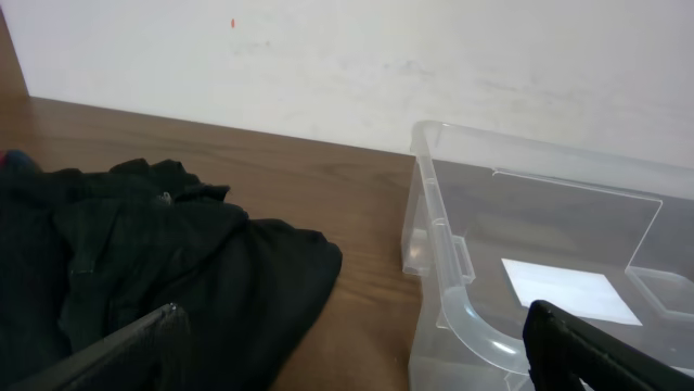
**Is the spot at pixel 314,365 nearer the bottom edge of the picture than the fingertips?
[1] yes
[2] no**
[1] yes

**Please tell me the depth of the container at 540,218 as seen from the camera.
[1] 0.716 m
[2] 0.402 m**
[2] 0.402 m

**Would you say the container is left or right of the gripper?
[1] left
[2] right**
[2] right

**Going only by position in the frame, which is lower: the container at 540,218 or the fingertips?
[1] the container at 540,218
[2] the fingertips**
[2] the fingertips

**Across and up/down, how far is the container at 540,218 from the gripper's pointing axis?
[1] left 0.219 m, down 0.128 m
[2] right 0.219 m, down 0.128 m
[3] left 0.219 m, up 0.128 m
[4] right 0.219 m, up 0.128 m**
[2] right 0.219 m, down 0.128 m

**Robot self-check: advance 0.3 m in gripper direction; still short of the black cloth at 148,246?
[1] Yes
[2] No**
[2] No

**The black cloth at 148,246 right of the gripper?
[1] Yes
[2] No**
[2] No

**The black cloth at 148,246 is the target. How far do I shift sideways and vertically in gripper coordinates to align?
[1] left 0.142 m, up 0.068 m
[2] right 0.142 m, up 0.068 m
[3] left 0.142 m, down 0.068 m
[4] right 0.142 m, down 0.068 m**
[3] left 0.142 m, down 0.068 m

